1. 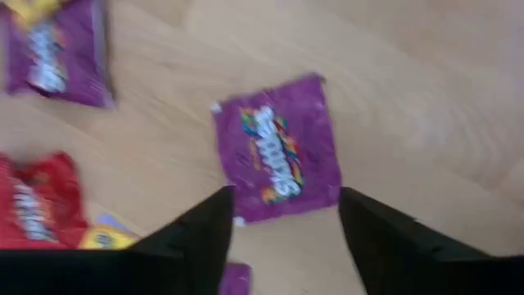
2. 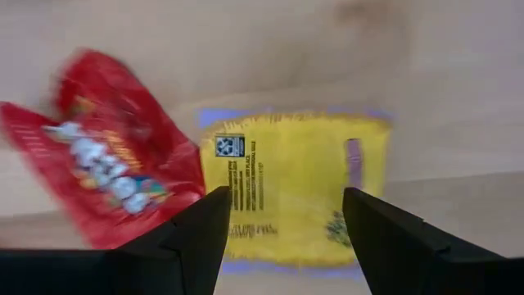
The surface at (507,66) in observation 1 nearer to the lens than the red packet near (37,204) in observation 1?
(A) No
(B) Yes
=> B
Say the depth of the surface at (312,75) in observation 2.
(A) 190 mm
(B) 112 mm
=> B
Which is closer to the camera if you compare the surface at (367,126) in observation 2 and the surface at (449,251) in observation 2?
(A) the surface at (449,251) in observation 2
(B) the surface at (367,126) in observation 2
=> A
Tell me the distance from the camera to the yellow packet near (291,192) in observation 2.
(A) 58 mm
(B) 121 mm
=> B
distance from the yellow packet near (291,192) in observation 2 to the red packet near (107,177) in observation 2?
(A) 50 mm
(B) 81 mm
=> B
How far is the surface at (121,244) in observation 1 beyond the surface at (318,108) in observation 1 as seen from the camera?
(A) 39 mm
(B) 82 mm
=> A
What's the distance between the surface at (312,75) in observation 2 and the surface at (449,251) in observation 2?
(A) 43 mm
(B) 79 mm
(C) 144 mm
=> B
